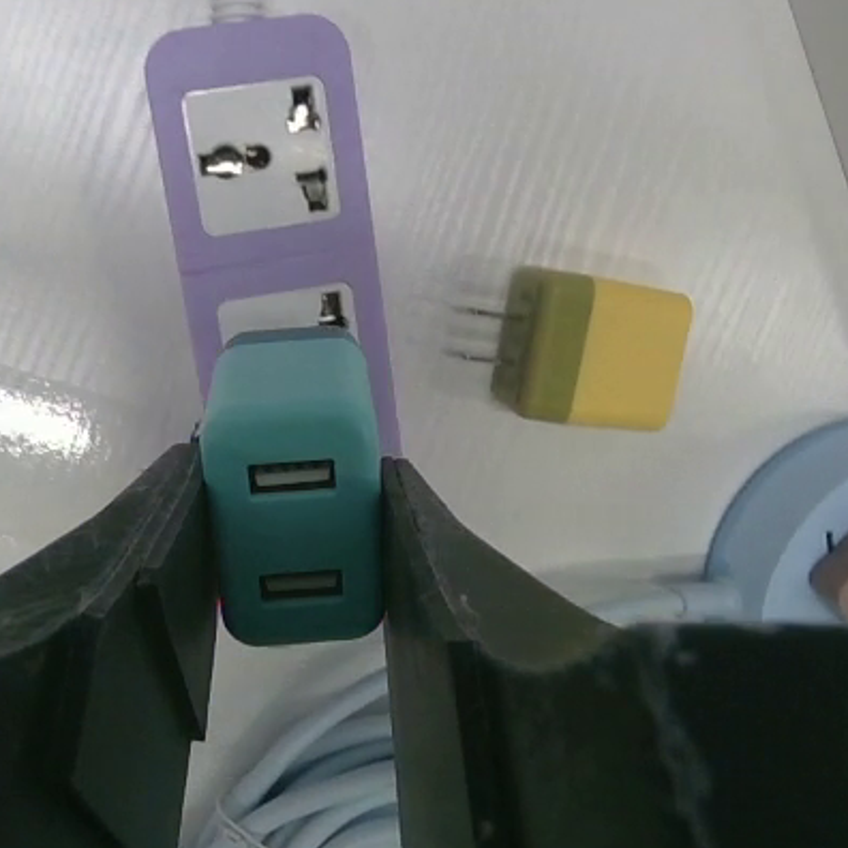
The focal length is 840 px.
1. Would cropping away the left half of this picture keep the yellow plug in view?
Yes.
2. Hit the yellow plug from its right side, as seen in the image: would it move toward the picture's middle?
Yes.
